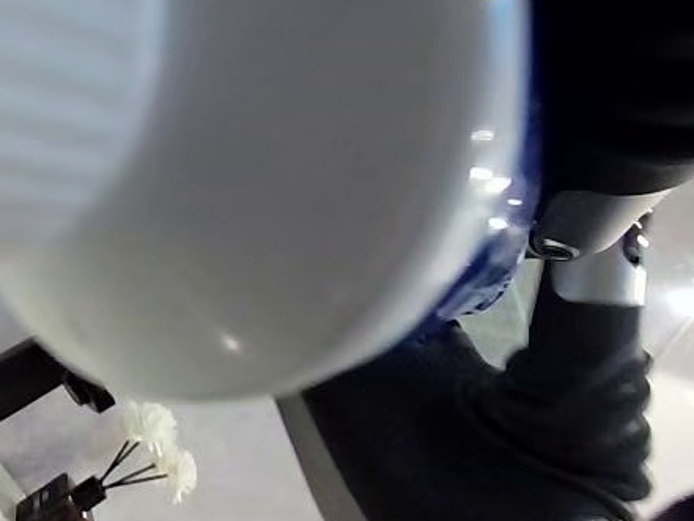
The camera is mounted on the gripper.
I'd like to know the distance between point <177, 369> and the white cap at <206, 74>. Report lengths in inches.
1.6 in

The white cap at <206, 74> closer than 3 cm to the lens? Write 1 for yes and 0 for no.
0

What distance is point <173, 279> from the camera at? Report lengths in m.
0.060 m

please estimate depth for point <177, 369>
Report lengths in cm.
6.9 cm

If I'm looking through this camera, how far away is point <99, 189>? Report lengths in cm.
5.4 cm

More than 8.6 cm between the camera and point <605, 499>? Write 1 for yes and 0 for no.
1

